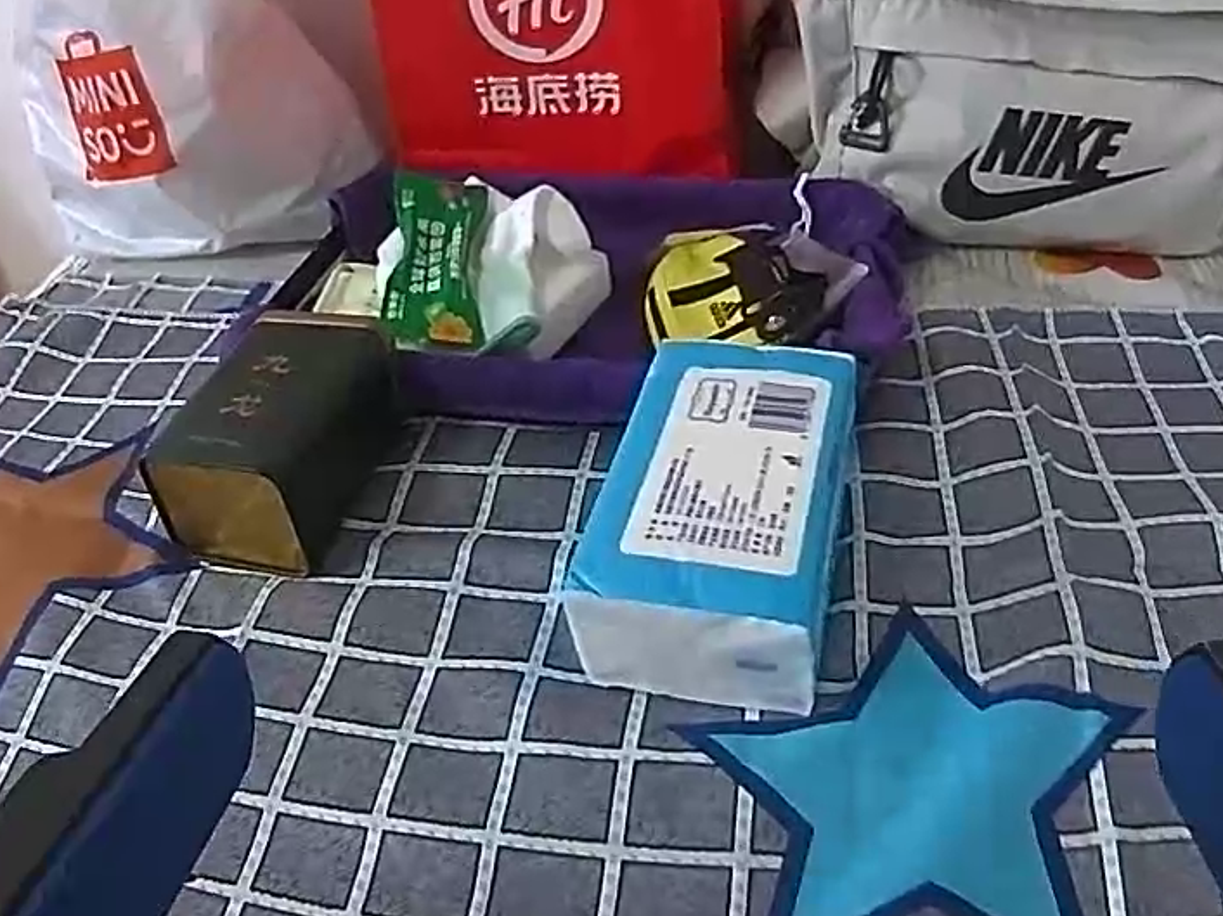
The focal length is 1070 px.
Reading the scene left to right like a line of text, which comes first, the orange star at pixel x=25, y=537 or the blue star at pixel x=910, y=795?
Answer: the orange star
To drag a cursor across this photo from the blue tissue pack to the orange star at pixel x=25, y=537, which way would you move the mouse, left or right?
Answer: left
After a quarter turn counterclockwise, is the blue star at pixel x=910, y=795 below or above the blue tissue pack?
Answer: above
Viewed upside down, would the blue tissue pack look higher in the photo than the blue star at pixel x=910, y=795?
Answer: no
